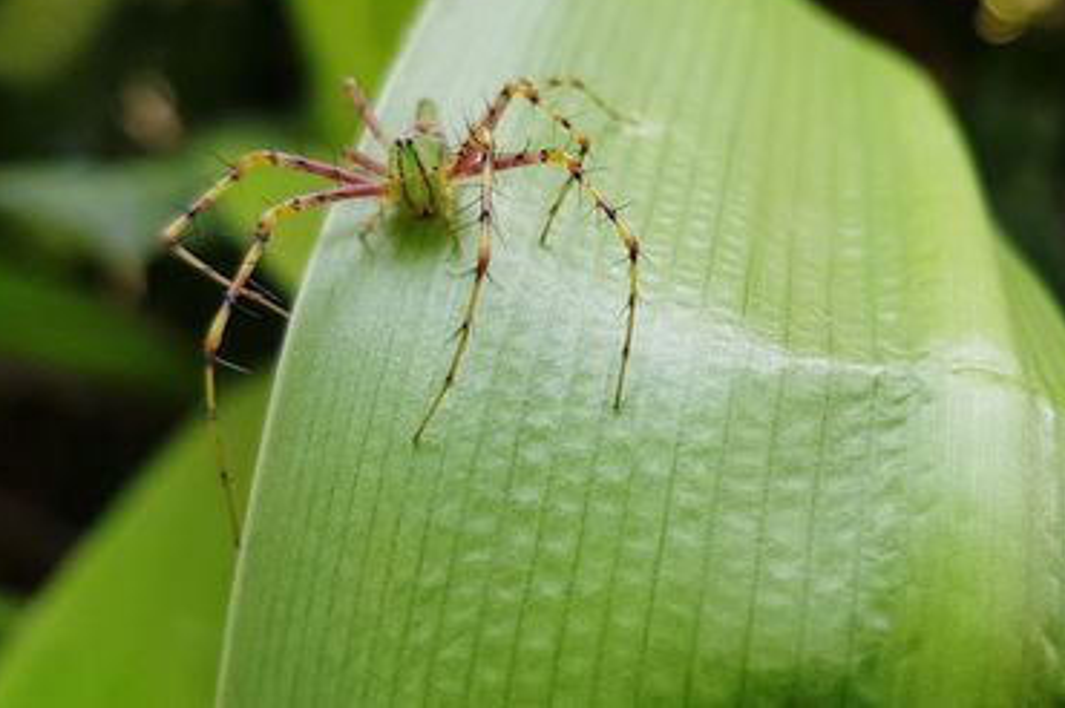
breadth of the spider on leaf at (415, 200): 1.2 inches
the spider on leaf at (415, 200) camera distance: 6.2 inches
